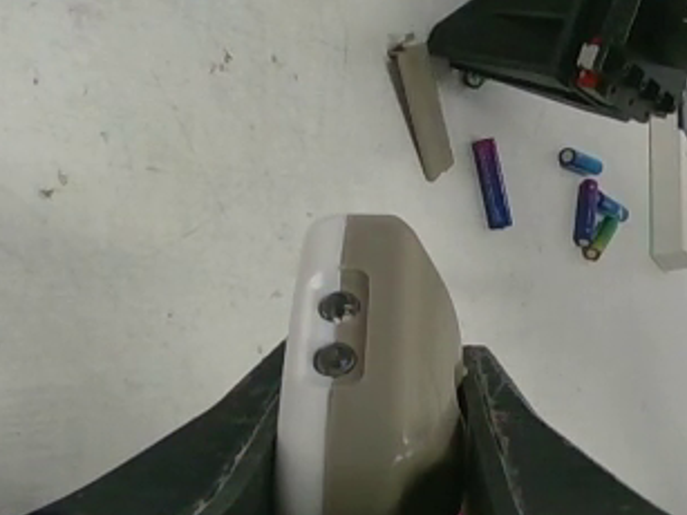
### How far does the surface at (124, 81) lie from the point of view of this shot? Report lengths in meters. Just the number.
0.252

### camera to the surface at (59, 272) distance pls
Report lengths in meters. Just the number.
0.226

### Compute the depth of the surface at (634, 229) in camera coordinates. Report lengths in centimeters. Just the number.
57.9

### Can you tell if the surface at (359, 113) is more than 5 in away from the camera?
yes

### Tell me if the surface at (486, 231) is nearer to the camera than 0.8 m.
yes

